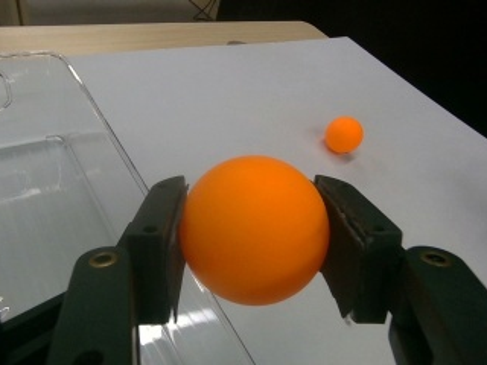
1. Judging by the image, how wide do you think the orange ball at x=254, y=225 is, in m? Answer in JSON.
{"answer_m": 0.04}
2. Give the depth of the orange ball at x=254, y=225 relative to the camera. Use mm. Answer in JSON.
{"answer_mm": 69}
